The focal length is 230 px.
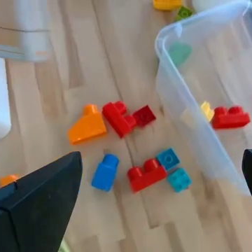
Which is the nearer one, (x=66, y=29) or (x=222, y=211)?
(x=222, y=211)

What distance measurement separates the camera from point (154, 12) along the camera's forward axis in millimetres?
498

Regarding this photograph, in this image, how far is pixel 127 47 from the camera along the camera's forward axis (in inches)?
18.62

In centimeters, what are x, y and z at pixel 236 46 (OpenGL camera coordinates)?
(24.8, 17.8, -48.8)

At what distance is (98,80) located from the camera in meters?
0.451

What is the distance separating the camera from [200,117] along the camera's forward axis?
0.289 m

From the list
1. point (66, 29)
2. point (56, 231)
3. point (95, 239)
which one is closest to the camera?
point (56, 231)

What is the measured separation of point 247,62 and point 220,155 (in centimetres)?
30.3

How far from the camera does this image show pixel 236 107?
0.420 meters

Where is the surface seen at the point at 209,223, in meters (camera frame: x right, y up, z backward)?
(0.149, -0.174, -0.393)

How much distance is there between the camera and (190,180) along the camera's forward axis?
0.388 metres

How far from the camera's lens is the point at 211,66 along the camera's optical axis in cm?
47.1

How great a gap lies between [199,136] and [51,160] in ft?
0.831

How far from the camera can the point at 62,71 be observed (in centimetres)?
45.2

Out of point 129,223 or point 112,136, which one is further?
point 112,136

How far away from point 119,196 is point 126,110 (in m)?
0.156

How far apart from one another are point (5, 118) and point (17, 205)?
377 mm

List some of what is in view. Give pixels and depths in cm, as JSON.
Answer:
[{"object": "red block", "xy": [231, 116], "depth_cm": 40.8}, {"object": "orange block", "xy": [86, 125], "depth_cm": 39.6}, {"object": "blue block", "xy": [106, 171], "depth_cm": 37.8}]
